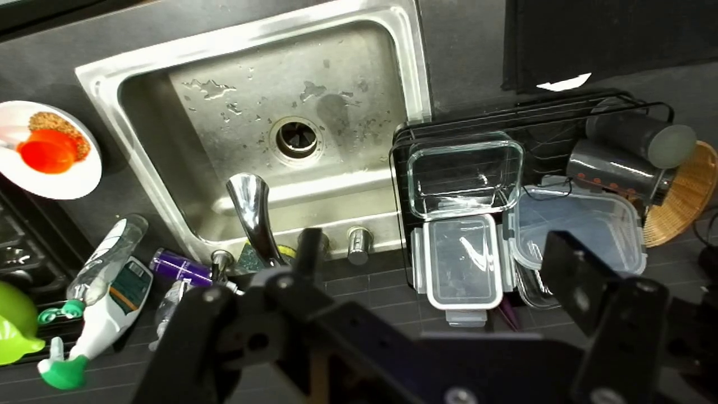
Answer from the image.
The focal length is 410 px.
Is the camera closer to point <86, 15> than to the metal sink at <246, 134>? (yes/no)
Yes.
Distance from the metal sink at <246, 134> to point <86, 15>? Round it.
0.33m.
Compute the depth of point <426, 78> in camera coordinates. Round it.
0.66m.
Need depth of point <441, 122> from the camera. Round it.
0.67m.
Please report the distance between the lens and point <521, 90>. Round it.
0.67m.
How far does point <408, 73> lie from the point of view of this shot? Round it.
0.65m.
